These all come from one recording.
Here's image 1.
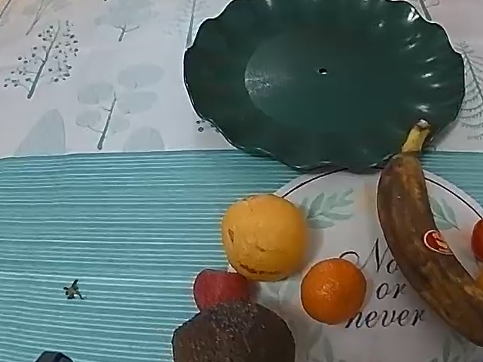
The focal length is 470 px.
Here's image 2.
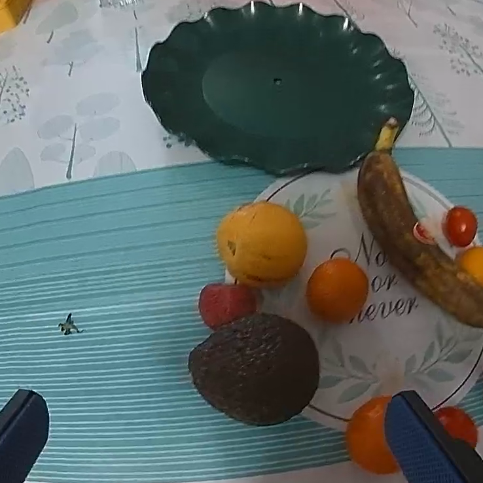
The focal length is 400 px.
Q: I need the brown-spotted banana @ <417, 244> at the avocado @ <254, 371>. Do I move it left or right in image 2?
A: left
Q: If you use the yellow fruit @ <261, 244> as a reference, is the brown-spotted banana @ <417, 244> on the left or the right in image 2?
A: right
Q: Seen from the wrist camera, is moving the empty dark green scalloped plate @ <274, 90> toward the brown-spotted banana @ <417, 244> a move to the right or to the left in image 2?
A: right
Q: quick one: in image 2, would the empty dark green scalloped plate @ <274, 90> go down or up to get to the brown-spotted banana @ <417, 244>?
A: down
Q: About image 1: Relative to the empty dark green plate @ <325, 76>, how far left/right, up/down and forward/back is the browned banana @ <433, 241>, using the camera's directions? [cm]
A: 5.3 to the right, 13.9 down and 11.6 back
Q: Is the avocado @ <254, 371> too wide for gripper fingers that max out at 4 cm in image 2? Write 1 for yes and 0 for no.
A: 1
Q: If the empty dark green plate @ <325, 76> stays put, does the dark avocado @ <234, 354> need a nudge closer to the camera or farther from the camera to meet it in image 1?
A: farther
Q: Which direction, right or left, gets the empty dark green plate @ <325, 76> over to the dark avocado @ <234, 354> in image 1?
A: left
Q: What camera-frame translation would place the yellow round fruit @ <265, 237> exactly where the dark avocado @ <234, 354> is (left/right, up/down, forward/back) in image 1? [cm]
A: 1.5 to the left, 5.8 down and 4.2 back
